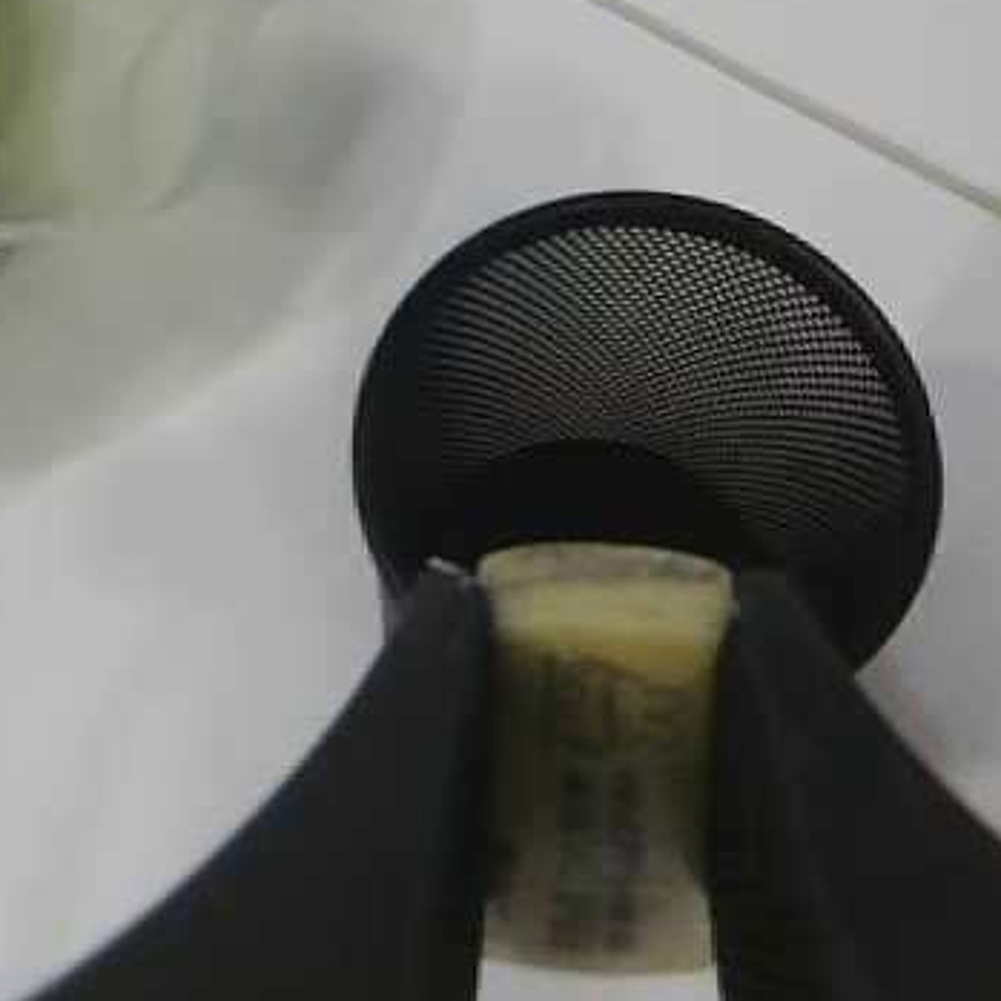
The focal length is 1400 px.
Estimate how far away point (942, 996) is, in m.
0.063
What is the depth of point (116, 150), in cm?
31.5
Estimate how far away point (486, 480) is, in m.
0.293
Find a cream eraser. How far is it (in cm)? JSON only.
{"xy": [603, 758], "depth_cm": 10.7}
